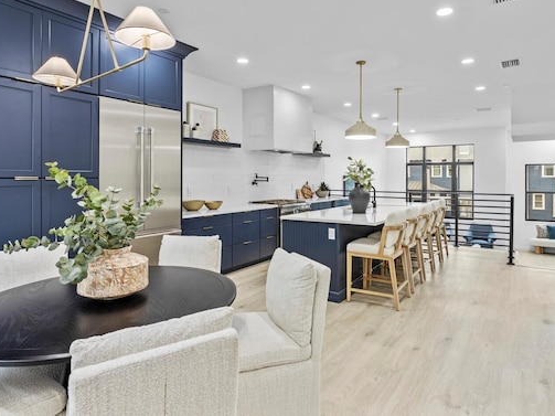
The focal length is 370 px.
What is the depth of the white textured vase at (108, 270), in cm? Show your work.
Endpoints: (76, 284), (149, 273)
Physical span ≈ 33.1 cm
Apparent span = √((149 - 76)² + (284 - 273)²) = 74 px
Depth = focal length · physical span / apparent span = 370 · 33.1 / 74 = 165.5 cm
